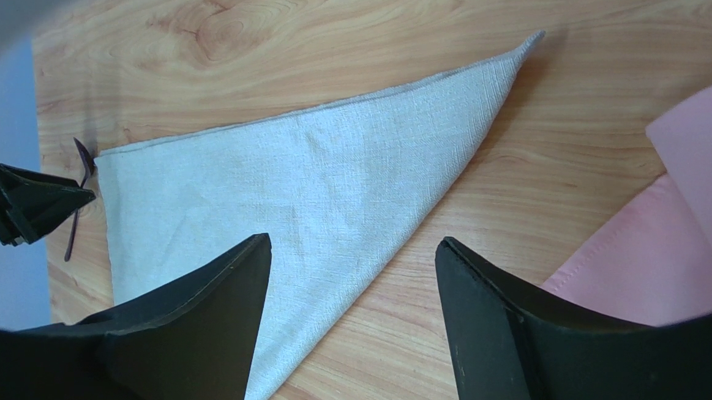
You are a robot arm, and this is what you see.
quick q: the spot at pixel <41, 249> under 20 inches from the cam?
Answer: No.
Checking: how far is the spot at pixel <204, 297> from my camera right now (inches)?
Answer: 3.4 inches.
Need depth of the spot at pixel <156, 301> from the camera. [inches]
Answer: 3.4 inches.
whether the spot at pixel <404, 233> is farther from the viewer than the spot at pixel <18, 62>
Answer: No.
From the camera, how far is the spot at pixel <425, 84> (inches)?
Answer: 8.5 inches.
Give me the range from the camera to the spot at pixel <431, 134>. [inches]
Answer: 8.3 inches.
